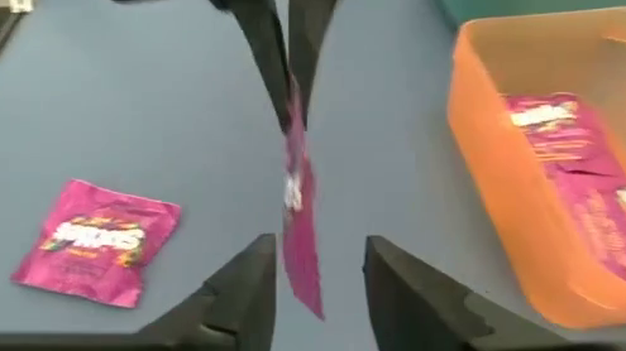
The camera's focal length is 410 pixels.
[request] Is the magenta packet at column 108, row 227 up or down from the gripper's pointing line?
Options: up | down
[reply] down
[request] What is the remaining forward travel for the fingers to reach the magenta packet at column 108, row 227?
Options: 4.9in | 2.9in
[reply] 4.9in
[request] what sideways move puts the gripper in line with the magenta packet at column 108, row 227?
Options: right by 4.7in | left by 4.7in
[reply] left by 4.7in
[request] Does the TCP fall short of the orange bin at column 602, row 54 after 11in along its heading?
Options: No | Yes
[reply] No
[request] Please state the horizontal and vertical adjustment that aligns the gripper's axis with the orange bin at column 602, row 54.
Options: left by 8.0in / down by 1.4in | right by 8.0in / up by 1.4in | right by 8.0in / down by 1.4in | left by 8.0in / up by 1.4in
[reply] right by 8.0in / up by 1.4in
